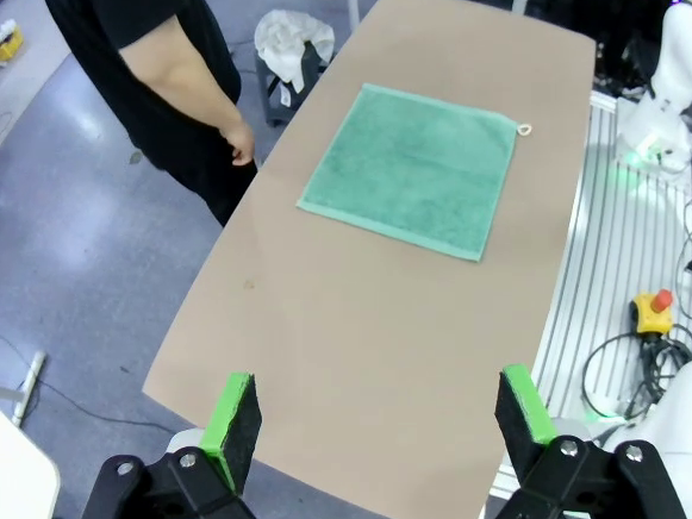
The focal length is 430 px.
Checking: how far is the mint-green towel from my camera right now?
The mint-green towel sits about 80.6 cm away.

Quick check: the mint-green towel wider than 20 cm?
yep

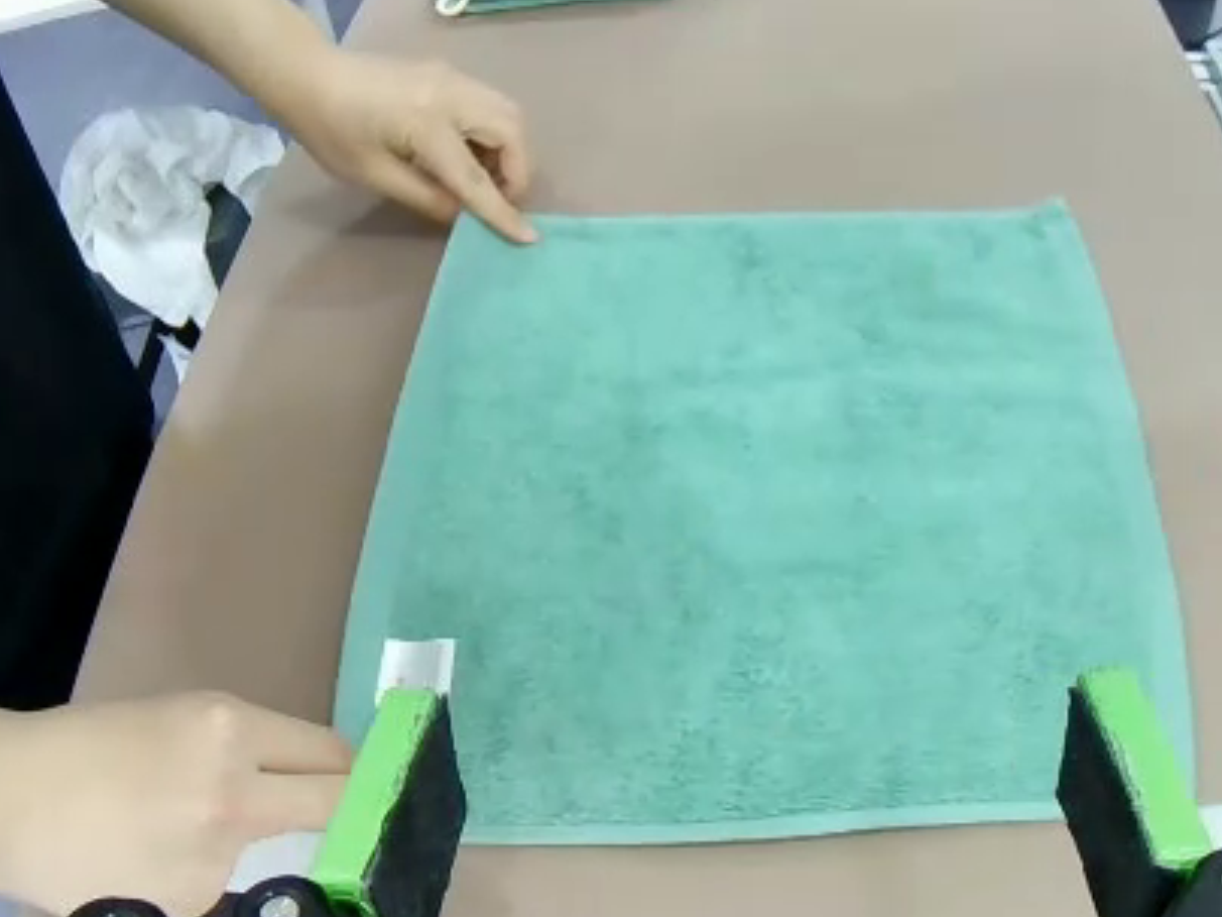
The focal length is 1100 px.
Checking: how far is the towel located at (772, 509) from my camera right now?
The towel located at (772, 509) sits about 47.4 cm away.

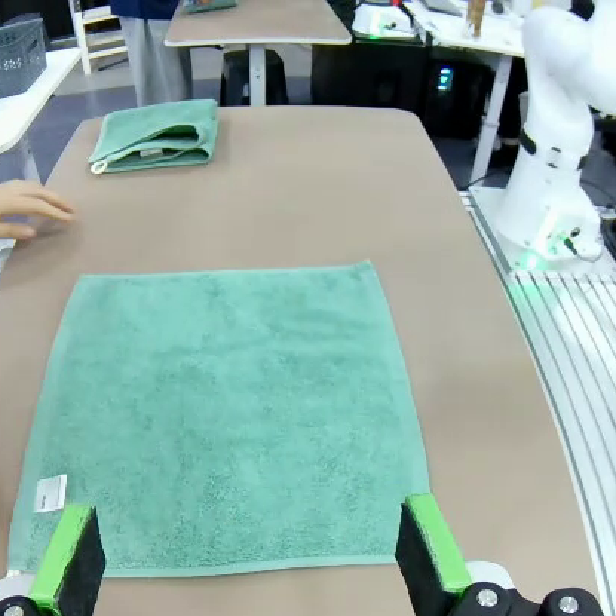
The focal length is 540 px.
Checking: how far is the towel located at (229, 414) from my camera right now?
The towel located at (229, 414) sits about 47.4 cm away.

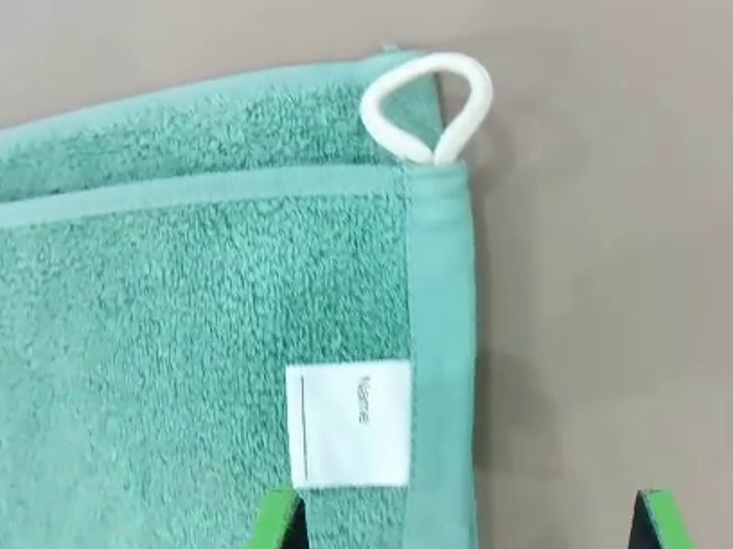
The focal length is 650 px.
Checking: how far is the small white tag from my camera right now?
The small white tag sits about 17.0 cm away.

